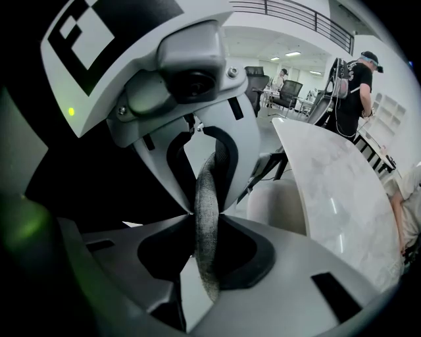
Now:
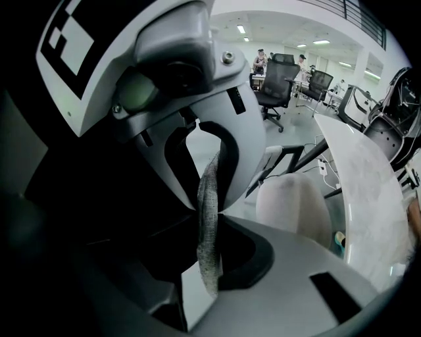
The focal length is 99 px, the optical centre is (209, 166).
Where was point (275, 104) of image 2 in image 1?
hidden
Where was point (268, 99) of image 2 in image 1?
hidden
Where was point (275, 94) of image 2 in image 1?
hidden
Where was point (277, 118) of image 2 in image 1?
hidden
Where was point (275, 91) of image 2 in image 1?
hidden
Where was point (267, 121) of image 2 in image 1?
hidden
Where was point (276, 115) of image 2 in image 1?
hidden
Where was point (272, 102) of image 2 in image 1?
hidden
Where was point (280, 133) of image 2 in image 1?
hidden
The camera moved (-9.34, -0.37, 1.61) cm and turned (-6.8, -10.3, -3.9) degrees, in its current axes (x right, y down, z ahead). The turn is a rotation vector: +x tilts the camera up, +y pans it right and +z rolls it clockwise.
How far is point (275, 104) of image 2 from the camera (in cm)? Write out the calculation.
Match in image 1: hidden, so can't triangulate
Depth by eye: about 96.1 cm
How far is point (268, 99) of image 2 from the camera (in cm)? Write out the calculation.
Match in image 1: hidden, so can't triangulate
Depth by eye: about 106.5 cm
